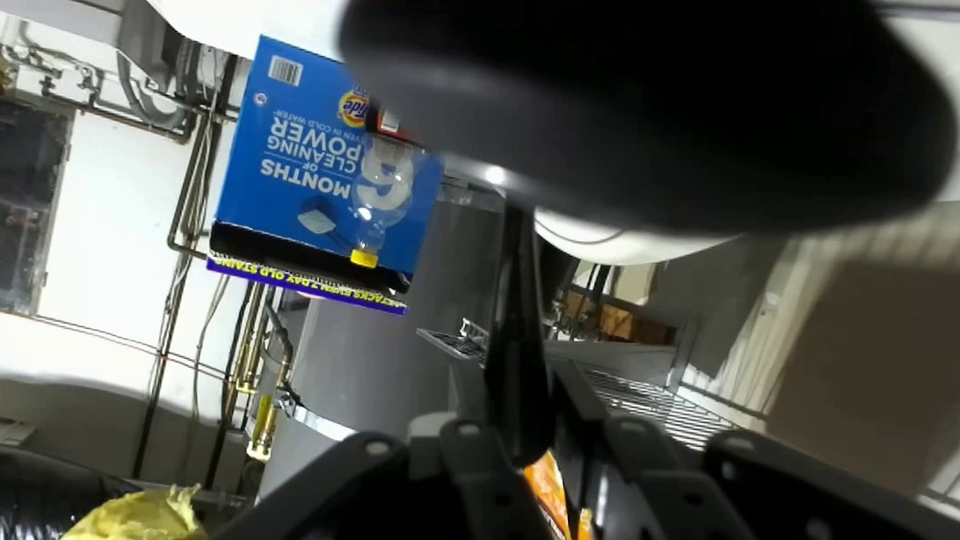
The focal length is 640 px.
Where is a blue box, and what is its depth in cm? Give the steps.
Location: (329, 190)
Opposite edges: (231, 151), (433, 201)
Apparent size = sqrt((433 - 231)**2 + (201 - 151)**2) = 208 px
Physical size ~ 28.8 cm
Depth = focal length * physical size / apparent size = 640 * 28.8 / 208 = 88.6 cm
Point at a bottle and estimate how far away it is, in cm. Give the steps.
Location: (391, 159)
Opposite edges: (351, 195), (406, 211)
Apparent size = sqrt((406 - 351)**2 + (211 - 195)**2) = 57 px
Physical size ~ 8.1 cm
Depth = focal length * physical size / apparent size = 640 * 8.1 / 57 = 90.9 cm
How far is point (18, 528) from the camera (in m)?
1.731
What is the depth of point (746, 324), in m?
0.884
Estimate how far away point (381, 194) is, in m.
0.917
